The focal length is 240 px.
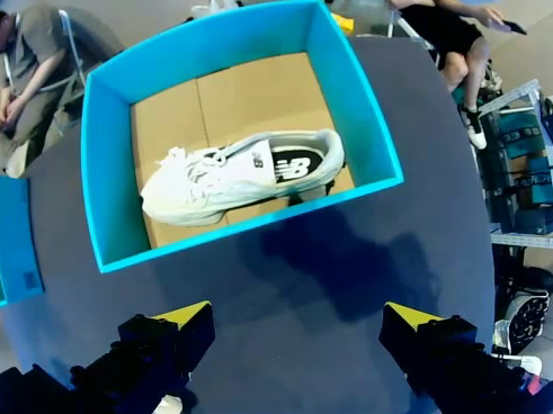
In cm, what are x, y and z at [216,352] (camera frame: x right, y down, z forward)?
(-11.1, 25.4, 35.2)

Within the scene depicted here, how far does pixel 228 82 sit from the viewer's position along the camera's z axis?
37.7 centimetres

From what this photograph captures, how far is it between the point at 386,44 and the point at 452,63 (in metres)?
0.644

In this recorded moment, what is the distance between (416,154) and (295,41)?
11.99 inches

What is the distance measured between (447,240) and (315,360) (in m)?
0.340

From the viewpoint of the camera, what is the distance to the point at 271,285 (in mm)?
362

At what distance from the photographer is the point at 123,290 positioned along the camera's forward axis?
357mm

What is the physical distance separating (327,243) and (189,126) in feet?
0.992

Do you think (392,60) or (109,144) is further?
(392,60)

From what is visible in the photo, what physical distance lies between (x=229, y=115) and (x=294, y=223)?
211 mm

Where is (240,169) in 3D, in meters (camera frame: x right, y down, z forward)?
(-0.042, -0.044, 0.271)

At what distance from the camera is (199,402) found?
0.343m

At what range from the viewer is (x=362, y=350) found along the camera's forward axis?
1.164ft

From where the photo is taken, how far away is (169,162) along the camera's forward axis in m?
0.288

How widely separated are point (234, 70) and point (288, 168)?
224mm

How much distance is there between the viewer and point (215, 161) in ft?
0.905

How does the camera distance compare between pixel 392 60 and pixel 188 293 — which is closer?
pixel 188 293

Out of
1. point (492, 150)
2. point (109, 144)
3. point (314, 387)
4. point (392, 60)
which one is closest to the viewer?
point (109, 144)

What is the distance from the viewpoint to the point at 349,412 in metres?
0.343

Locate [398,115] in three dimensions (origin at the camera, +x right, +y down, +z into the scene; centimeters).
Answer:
(22.7, -18.0, 38.7)

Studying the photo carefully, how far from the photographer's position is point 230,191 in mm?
270

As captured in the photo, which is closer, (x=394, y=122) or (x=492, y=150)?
(x=394, y=122)

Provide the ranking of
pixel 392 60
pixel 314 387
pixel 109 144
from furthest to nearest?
pixel 392 60 → pixel 314 387 → pixel 109 144
